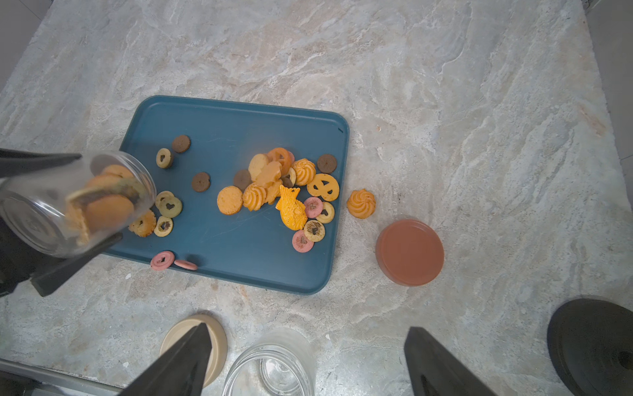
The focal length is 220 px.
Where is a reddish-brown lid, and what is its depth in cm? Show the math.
Position in the image: (409, 249)
Edges: (381, 269), (438, 237)
Apparent size = sqrt((438 - 381)^2 + (269 - 237)^2) = 65 px
Physical size: about 8.6 cm
Distance from the camera = focal length * physical size / apparent size = 220 * 8.6 / 65 = 29.1 cm
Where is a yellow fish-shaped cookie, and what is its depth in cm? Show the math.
Position in the image: (291, 208)
Edges: (279, 210), (303, 203)
Apparent size = sqrt((303 - 279)^2 + (210 - 203)^2) = 25 px
Physical size: about 3.5 cm
Distance from the camera = focal length * physical size / apparent size = 220 * 3.5 / 25 = 30.8 cm
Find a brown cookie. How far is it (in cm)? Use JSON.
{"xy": [201, 183], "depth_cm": 35.5}
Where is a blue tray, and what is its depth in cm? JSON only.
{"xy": [240, 249], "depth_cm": 32.6}
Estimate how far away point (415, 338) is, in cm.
8.8
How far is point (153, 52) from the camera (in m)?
0.451
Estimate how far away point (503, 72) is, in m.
0.370
